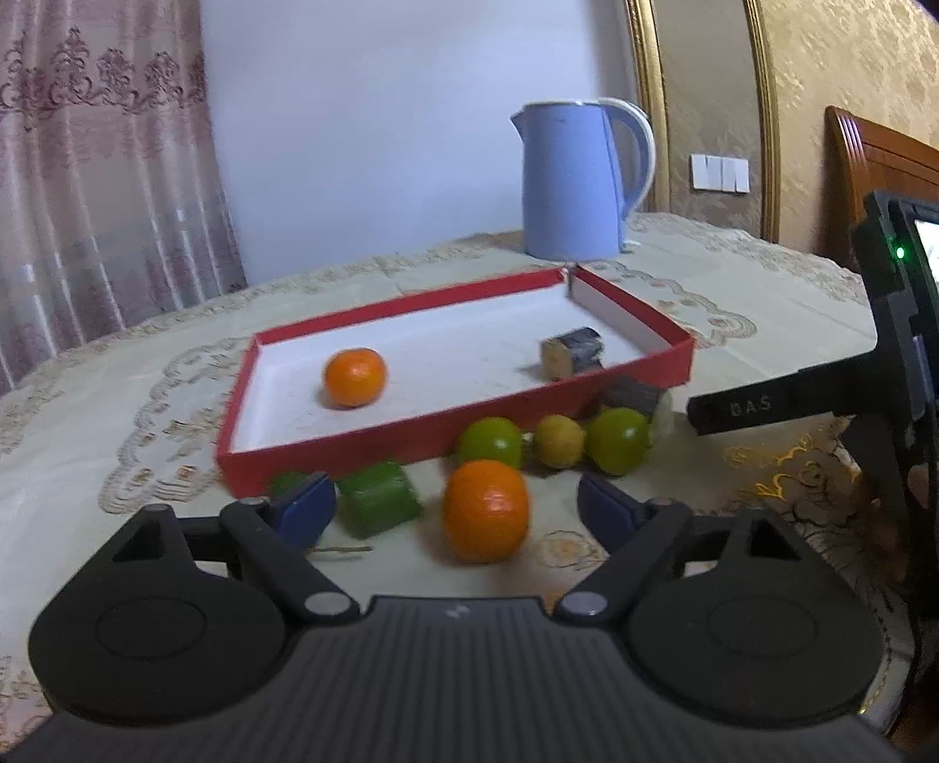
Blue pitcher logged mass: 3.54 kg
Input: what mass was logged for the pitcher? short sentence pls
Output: The pitcher's logged mass is 3.54 kg.
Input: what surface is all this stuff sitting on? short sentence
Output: It's on a table covered with a light, patterned tablecloth.
Input: Planning a pinch grasp on the yellow fruit at x=559, y=441: how wide is it? Tell me briefly.
Output: That'd be about 2.7 centimetres.
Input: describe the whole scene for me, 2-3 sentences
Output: A black gripper with open fingers faces a cluster of small round fruit and green chunks in front of a shallow red-rimmed tray with a white base. The tray holds an orange round fruit and a dark-sided cylindrical chunk. Behind it are a blue pitcher, a pale wall and a patterned curtain, and another black device reaches in from the right.
Input: Depth of the yellow fruit at x=559, y=441 from the viewer? Tell me briefly.
Output: I'd estimate 21.5 centimetres.
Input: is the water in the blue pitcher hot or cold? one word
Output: Unknown
